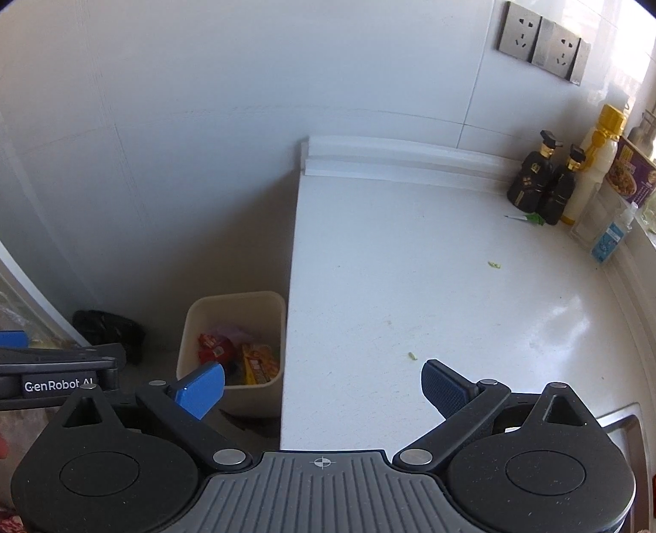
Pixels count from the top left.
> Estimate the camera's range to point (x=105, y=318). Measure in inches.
That's 33.1 inches.
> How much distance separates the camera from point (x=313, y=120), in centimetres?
Somewhere near 45.7 centimetres.
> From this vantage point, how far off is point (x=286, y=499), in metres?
Around 0.044 metres.
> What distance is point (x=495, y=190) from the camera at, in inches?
Approximately 20.6 inches.
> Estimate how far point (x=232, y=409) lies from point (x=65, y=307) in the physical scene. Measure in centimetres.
I get 74.2 centimetres.
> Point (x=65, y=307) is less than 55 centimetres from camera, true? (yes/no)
No.
